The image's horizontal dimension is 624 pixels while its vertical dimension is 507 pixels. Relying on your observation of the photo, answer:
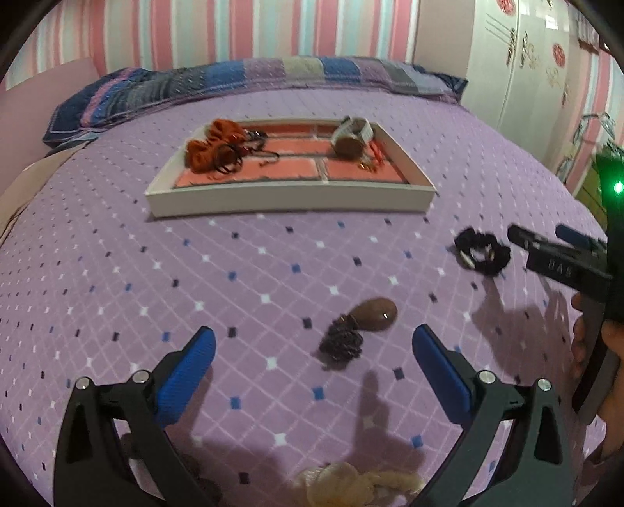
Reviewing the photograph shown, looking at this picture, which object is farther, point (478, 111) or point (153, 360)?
point (478, 111)

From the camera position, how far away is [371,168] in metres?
0.326

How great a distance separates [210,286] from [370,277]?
13.2 cm

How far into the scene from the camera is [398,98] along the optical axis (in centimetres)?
79.4

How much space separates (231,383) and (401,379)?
0.111 meters

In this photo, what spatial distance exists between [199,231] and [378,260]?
0.178 metres

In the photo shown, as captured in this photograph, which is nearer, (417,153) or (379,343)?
(379,343)

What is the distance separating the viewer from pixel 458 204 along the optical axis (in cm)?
28.7

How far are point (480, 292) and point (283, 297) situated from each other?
18.0 cm

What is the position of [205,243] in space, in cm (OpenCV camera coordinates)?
(-10.2, -1.2, 21.4)

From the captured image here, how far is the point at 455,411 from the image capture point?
59 mm

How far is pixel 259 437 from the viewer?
0.109 metres

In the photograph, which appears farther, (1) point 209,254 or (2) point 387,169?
(2) point 387,169

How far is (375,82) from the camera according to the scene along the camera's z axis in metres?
0.843

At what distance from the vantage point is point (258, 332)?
15.8 centimetres

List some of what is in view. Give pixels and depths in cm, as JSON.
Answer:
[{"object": "quilted bed", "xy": [272, 253], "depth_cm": 20.9}, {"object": "beaded tassel", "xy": [351, 326], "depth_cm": 14.8}]

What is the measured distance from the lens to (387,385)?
133mm

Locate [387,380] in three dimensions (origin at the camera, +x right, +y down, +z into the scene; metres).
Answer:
(0.049, 0.081, 0.136)
